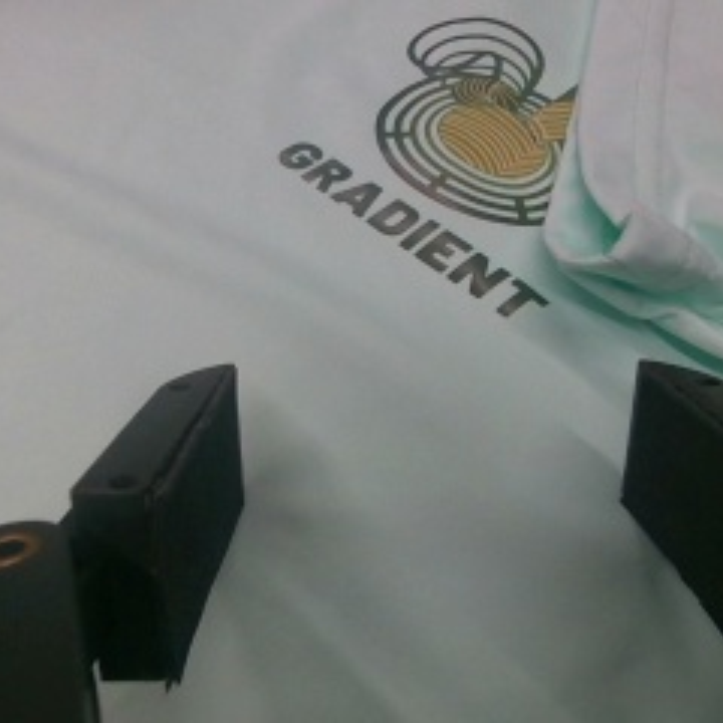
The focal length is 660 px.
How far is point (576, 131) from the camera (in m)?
0.142
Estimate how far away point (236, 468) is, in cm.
9.0
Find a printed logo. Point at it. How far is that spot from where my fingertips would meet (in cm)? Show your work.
Where the fingertips would meet: pixel (424, 399), depth ≈ 11.2 cm
Printed logo: pixel (474, 128), depth ≈ 15.0 cm
Forward = object depth - fingertip depth = 15.0 - 11.2 = 3.8 cm
Right of the fingertips ≈ 1.5 cm
Down from the fingertips ≈ -6.0 cm
Total distance = √(forward² + right² + down²) = √(3.8² + 1.5² + (-6.0)²) = 7.3 cm
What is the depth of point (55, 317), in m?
0.126
